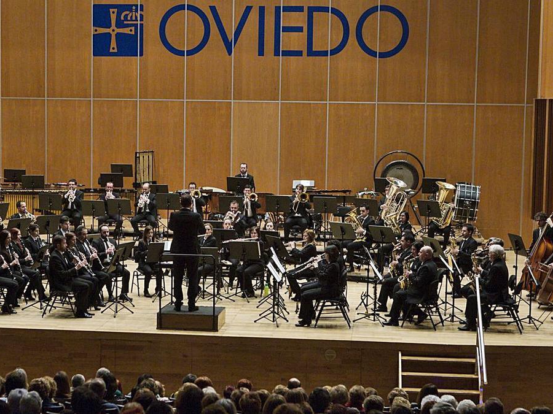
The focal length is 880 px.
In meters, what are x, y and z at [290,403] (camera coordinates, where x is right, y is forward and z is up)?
(0.11, 6.44, -1.44)

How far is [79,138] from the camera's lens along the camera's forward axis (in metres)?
22.5

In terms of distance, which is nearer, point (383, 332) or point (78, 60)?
point (383, 332)

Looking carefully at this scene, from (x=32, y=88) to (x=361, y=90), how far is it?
27.6 ft

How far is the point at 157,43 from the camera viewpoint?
22175 millimetres

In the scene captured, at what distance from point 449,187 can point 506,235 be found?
386 cm

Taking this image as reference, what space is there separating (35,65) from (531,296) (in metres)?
14.2

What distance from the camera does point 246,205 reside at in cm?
1765

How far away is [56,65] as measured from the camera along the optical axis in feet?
73.3

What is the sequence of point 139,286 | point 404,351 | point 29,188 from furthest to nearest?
1. point 29,188
2. point 139,286
3. point 404,351

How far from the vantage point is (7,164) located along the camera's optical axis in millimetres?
22555

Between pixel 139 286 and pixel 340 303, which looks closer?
pixel 340 303

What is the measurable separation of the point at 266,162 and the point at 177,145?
7.67 feet

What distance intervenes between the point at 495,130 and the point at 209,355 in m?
12.8

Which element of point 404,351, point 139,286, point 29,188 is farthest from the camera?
point 29,188

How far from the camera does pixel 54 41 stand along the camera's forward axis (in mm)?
22272

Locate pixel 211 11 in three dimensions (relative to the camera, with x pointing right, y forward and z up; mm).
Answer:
(-1627, 22020, 4919)

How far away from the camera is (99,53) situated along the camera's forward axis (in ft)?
72.9

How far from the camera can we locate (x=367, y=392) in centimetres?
756

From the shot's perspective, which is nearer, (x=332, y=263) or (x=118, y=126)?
(x=332, y=263)

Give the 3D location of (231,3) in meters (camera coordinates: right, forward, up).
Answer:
(-1.11, 21.93, 5.08)

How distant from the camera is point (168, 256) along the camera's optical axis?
11.6m

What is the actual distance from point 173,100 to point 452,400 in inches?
640
